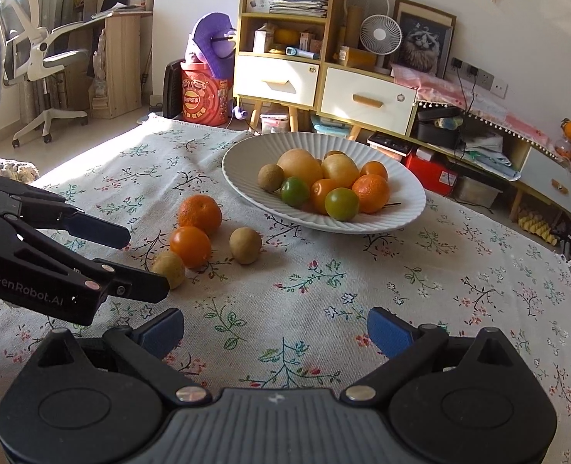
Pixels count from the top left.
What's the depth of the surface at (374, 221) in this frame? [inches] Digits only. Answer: 9
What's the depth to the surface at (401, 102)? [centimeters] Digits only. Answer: 95
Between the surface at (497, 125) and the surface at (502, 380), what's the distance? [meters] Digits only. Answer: 1.21
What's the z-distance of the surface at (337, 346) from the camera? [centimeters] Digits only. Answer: 17
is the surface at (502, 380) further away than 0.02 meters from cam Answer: yes
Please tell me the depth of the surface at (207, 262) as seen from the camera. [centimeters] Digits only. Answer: 22
